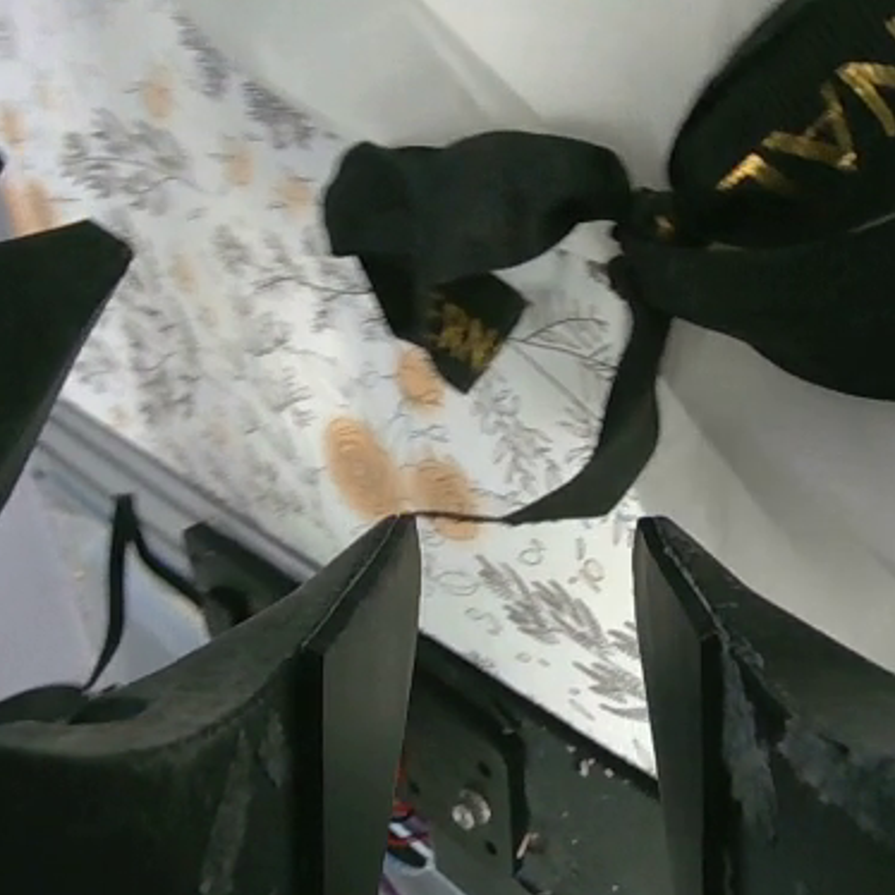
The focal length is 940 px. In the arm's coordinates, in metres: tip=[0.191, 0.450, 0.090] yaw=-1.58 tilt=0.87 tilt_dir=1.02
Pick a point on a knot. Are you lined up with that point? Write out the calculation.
Knot: at (647, 242)
Spot straight below the gripper: (762, 410)
Offset right in the image ~ 0.015 m (as if seen from straight overhead; perspective puts the point's pixel left of the landing spot)
Offset up in the image ~ 0.050 m
Image right, in the arm's axes = (cos(yaw), sin(yaw)) = (cos(-1.58), sin(-1.58)) = (-0.009, -1.000)
Image up, in the arm's axes = (-sin(yaw), cos(yaw)) = (1.000, -0.009)
Move = offset right * image right + offset up * image up = 0.015 * (-0.009, -1.000) + 0.050 * (1.000, -0.009) = (0.050, -0.015) m
Goal = tip + move = (0.191, 0.450) + (0.050, -0.015) = (0.241, 0.435) m
Length of the move = sqrt(0.050**2 + (-0.015)**2) = 0.052 m
Lined up (within 0.02 m)? 0.052 >= 0.02, so no
